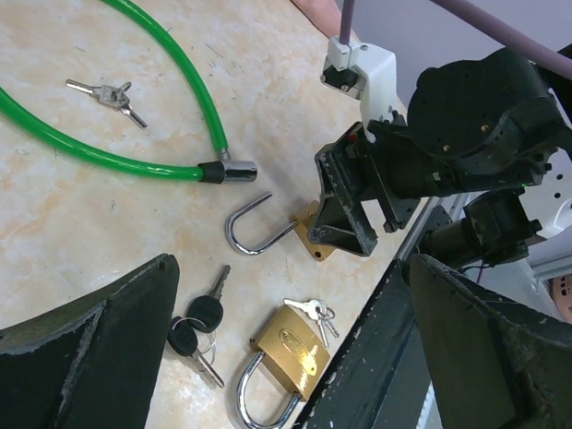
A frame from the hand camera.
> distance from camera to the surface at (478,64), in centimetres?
21.1 cm.
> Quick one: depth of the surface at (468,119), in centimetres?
21.2 cm.
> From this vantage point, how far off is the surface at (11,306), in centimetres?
24.0 cm.
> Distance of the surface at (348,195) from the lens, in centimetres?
31.6 cm.
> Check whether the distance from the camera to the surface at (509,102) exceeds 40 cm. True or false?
False.
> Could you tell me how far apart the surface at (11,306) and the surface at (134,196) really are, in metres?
0.113 m.
